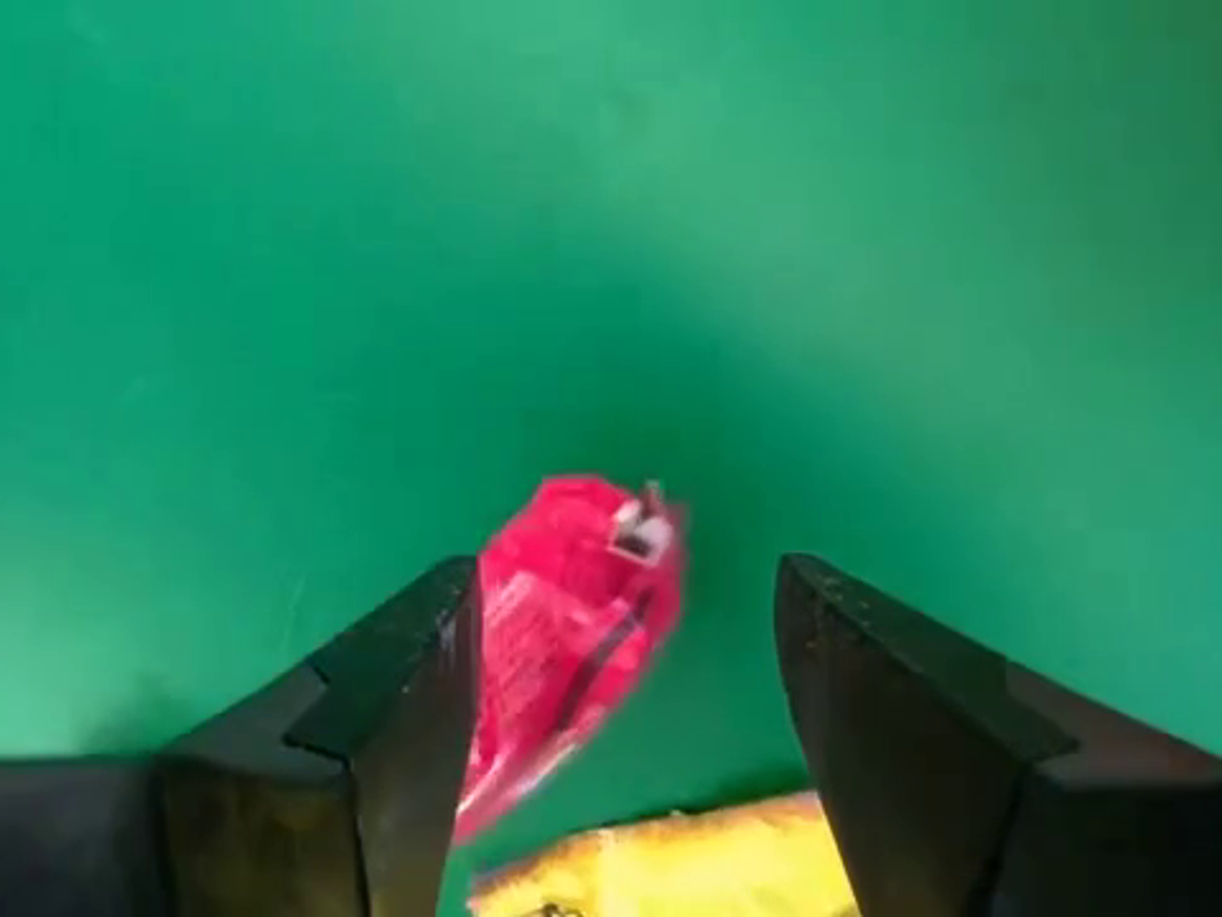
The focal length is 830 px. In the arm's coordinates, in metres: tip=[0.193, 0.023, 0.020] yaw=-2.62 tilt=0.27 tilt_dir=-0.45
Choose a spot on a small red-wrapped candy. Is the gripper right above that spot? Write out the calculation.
Small red-wrapped candy: at (571, 625)
Where the gripper would land: (642, 554)
Gap right in the image: about -0.010 m
Gap up in the image: about -0.010 m
Image right, in the arm's axes = (cos(yaw), sin(yaw)) = (cos(-2.62), sin(-2.62)) = (-0.867, -0.498)
Image up, in the arm's axes = (-sin(yaw), cos(yaw)) = (0.498, -0.867)
Move = gap right * image right + gap up * image up = -0.010 * (-0.867, -0.498) + (-0.010) * (0.498, -0.867) = (0.004, 0.014) m
New position = tip + move = (0.193, 0.023) + (0.004, 0.014) = (0.197, 0.037) m
Distance to move = sqrt(0.004^2 + 0.014^2) = 0.015 m
Lined up (within 0.02 m)? 0.015 < 0.02, so yes
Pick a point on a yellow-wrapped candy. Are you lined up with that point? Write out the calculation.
Yellow-wrapped candy: at (673, 862)
Where the gripper would land: (642, 554)
Gap right in the image: about 0.006 m
Gap up in the image: about -0.054 m
Image right, in the arm's axes = (cos(yaw), sin(yaw)) = (cos(-2.62), sin(-2.62)) = (-0.867, -0.498)
Image up, in the arm's axes = (-sin(yaw), cos(yaw)) = (0.498, -0.867)
Move = gap right * image right + gap up * image up = 0.006 * (-0.867, -0.498) + (-0.054) * (0.498, -0.867) = (-0.032, 0.044) m
New position = tip + move = (0.193, 0.023) + (-0.032, 0.044) = (0.161, 0.067) m
Distance to move = sqrt((-0.032)^2 + 0.044^2) = 0.054 m
Lined up (within 0.02 m)? 0.054 >= 0.02, so no
